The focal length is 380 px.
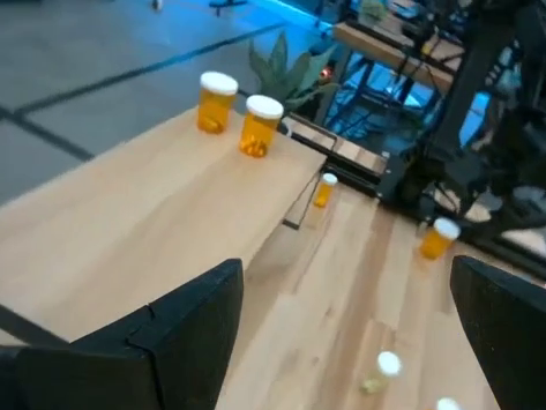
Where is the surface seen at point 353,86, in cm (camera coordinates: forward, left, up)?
(312.7, -68.9, 100.9)

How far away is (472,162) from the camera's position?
0.515 m

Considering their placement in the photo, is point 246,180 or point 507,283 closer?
point 507,283

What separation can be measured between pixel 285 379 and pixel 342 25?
1946 mm

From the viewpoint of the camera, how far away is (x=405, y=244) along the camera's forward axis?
0.681 metres

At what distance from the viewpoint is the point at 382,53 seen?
1.868m

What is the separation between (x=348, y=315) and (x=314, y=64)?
43.3cm

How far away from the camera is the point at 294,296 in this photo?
52.4 cm

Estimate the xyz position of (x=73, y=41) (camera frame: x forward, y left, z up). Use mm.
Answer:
(2803, 1403, 1160)

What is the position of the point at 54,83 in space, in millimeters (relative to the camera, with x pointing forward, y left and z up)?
(2339, 1274, 713)

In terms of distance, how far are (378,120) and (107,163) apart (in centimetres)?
291.1

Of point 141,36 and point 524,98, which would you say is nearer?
point 524,98

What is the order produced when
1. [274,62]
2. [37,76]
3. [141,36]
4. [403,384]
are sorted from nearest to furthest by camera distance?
[403,384] → [274,62] → [37,76] → [141,36]

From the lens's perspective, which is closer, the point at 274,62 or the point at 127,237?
the point at 127,237

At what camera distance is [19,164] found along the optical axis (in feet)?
5.816

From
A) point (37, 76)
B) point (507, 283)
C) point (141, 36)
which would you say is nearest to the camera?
point (507, 283)

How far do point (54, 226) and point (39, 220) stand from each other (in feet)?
0.045

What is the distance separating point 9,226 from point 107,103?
7.367ft

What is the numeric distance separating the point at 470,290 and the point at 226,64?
3.424 m

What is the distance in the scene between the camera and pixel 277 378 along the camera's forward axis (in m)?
0.427

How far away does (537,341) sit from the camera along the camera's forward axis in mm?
66

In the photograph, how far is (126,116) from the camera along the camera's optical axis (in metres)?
2.286

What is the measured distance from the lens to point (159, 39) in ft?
10.655
